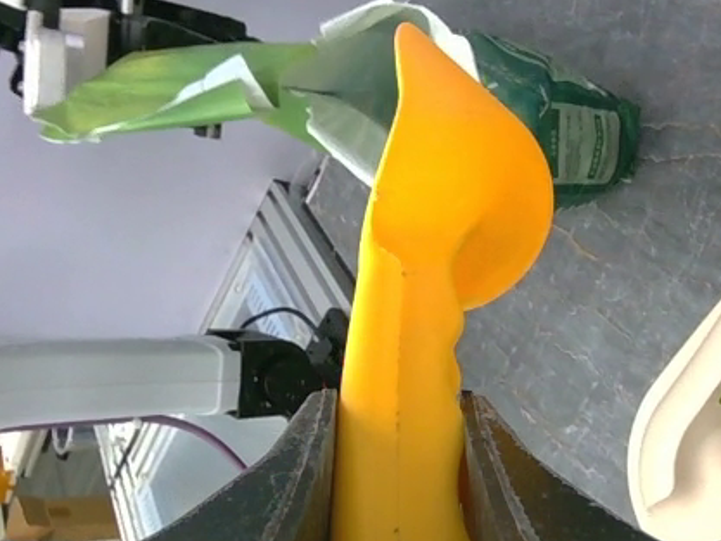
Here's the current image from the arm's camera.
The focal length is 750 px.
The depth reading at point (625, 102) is 484 millimetres.
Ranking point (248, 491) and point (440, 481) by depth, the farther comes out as point (440, 481).
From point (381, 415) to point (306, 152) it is 782 millimetres.
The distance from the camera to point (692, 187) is 460 millimetres.
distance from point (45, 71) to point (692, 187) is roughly 374 millimetres
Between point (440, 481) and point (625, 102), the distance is 425 millimetres.
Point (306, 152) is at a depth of 889 millimetres.
